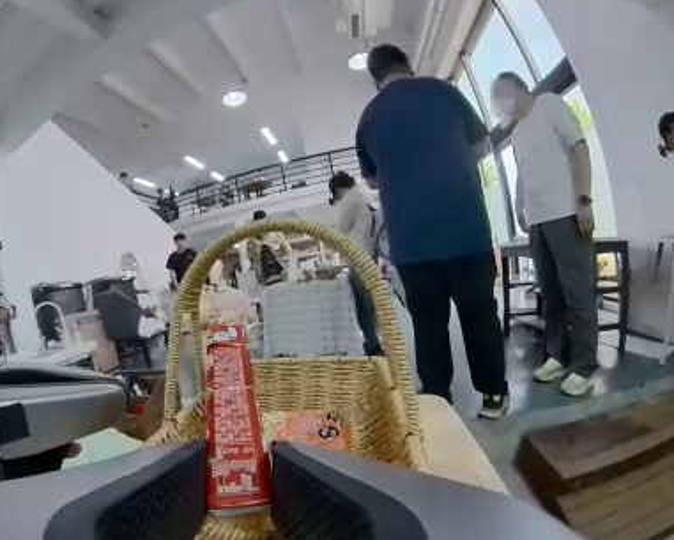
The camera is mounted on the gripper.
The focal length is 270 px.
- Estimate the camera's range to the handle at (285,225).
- 0.15 m, roughly.
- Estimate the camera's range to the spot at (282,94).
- 4.87 m, roughly.
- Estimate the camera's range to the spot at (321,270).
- 2.01 m, roughly.
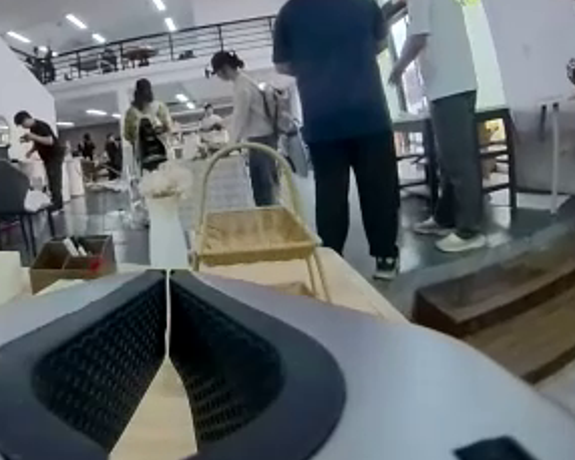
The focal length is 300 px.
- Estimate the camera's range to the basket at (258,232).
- 0.54 m, roughly.
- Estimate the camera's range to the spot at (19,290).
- 0.61 m, roughly.
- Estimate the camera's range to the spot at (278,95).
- 2.09 m, roughly.
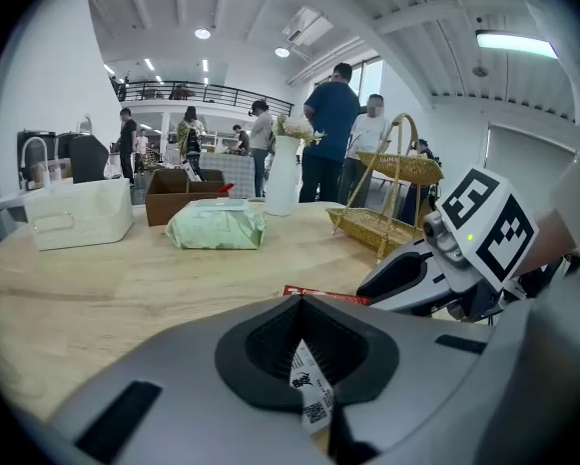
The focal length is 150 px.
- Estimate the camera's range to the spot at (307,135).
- 0.38 m, roughly.
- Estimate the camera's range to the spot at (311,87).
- 4.10 m, roughly.
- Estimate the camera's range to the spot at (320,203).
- 0.73 m, roughly.
